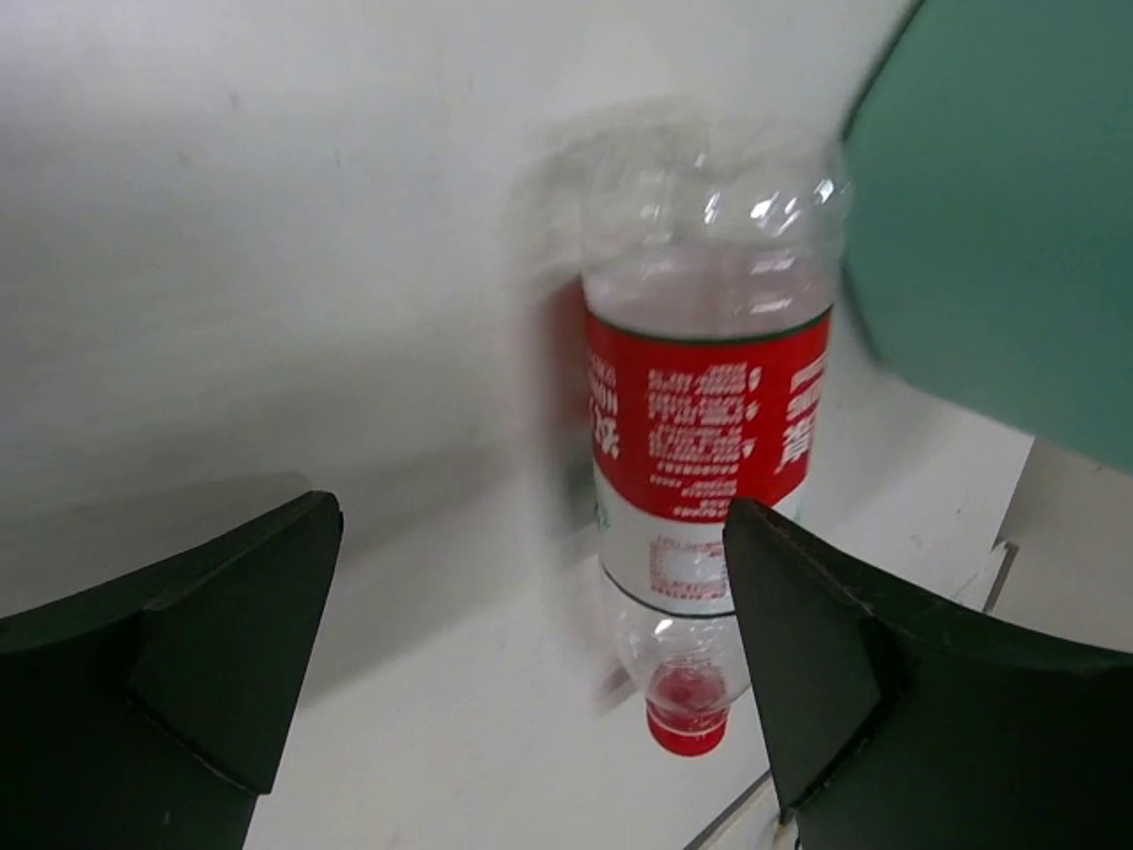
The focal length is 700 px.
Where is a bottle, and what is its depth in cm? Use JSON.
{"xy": [714, 220], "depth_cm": 15.1}
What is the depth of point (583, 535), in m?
0.239
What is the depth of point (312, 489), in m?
0.162
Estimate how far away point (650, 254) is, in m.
0.160
